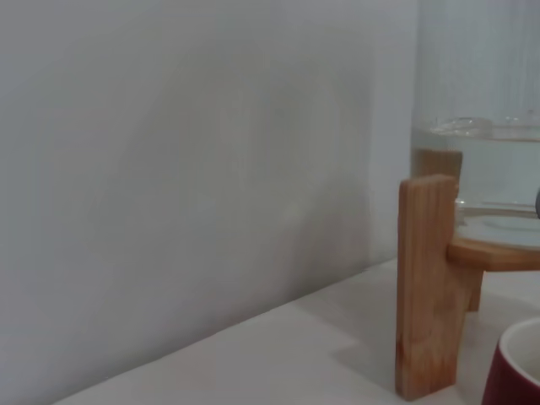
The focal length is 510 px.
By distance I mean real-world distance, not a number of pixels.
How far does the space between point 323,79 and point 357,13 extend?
70 millimetres

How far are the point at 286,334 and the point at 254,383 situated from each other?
6.9 cm

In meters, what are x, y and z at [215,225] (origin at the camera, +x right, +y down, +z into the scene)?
(-0.039, 0.017, 0.413)

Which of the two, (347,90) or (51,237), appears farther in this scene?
(347,90)

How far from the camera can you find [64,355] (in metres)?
0.35

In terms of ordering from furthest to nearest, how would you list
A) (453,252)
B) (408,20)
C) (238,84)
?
(408,20), (238,84), (453,252)

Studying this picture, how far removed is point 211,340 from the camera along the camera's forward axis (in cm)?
40.7

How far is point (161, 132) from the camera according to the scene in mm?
367

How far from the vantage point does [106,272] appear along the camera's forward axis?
0.36m

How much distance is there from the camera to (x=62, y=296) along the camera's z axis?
34.3 centimetres

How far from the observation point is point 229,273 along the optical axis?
43.2 cm

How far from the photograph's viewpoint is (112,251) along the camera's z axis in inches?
14.18

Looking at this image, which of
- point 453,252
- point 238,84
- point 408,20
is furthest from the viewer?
point 408,20

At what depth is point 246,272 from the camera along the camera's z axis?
0.44m

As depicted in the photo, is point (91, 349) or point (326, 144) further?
point (326, 144)

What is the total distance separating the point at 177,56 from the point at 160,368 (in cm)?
22.3

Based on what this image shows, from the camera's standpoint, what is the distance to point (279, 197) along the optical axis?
1.482ft

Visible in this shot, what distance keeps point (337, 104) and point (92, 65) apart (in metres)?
0.23

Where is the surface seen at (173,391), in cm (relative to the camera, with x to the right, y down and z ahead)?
(-6.0, 12.5, 34.5)

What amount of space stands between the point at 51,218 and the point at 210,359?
0.496 ft

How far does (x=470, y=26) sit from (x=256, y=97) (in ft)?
0.58

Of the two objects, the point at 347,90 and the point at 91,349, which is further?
the point at 347,90

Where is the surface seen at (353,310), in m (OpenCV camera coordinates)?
(0.077, 0.093, 0.450)
